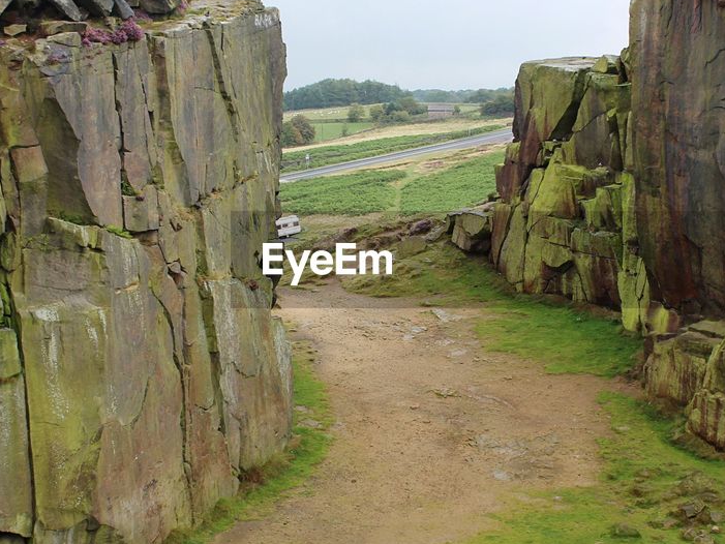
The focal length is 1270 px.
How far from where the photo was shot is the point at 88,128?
92.2 ft

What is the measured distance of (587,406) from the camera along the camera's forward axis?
40968mm

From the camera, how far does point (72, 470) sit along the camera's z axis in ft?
90.2

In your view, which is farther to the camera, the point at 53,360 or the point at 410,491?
the point at 410,491

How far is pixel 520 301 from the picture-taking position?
53269 mm

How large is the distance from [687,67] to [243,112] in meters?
13.9

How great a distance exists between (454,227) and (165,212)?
31.0m

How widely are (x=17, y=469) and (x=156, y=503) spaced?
4296mm

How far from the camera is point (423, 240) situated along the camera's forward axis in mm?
61635

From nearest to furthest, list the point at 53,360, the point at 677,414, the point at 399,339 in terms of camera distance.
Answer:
the point at 53,360 < the point at 677,414 < the point at 399,339

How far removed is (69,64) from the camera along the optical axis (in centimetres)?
2750

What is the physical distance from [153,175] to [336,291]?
2819 centimetres

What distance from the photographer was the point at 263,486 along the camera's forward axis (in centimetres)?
3431

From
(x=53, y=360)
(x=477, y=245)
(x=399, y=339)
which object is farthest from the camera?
(x=477, y=245)

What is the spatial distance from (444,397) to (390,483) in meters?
7.56

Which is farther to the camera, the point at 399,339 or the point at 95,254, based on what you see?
the point at 399,339

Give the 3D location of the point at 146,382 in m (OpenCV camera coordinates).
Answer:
(-4.99, 2.55, 29.71)

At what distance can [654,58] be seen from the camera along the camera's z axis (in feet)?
133

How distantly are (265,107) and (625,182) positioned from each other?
50.5 ft

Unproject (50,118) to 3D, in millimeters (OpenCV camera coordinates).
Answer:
(-6594, -3251, 27212)

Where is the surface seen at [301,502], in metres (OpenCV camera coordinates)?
(-1.60, 6.08, 33.76)

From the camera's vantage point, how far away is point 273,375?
3625 cm
